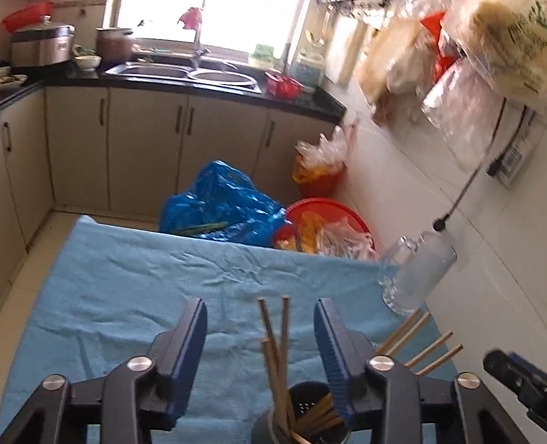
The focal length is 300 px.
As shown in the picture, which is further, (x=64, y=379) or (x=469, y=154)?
(x=469, y=154)

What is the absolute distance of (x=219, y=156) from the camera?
1.384 m

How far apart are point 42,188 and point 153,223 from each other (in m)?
0.657

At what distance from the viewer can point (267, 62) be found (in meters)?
1.645

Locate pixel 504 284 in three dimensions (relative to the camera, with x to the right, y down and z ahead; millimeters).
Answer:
(493, 129, 491)

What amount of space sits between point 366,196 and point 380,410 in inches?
42.56

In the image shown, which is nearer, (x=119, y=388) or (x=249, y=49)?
(x=119, y=388)

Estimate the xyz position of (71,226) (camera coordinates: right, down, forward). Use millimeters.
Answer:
(-1088, 17, 1364)

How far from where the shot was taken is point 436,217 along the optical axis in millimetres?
727

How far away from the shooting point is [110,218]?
57.49 inches

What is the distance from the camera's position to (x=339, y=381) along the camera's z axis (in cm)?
8.1

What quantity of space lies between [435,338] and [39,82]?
1.657 m

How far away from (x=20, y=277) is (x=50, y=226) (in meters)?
0.380

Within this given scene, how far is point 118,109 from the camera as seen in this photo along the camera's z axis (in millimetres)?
1157

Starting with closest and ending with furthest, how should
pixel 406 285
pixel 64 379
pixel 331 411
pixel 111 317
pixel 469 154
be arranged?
pixel 64 379 → pixel 331 411 → pixel 111 317 → pixel 406 285 → pixel 469 154

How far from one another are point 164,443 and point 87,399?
0.911 ft

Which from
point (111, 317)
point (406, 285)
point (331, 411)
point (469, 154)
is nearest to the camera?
point (331, 411)

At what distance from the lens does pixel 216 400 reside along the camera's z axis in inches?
12.37

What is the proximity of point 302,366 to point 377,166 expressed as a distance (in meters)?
0.833

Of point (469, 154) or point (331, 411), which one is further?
point (469, 154)

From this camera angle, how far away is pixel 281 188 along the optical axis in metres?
1.536

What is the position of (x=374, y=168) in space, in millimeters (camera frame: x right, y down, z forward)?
(370, -197, 1054)

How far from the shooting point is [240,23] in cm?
152.3
